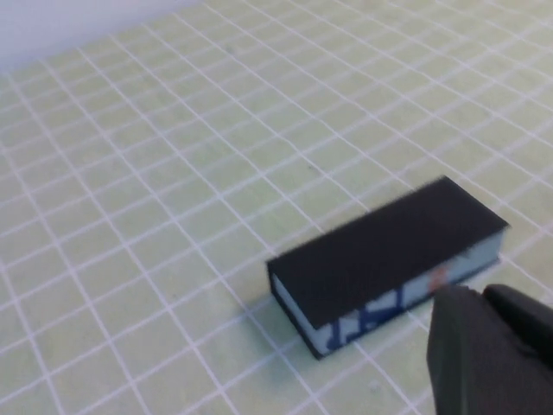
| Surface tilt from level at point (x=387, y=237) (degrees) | 1 |
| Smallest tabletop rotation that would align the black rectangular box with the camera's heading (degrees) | 64 |
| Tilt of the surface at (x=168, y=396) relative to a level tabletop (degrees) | 0 |
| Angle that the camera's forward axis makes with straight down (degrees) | 44 |
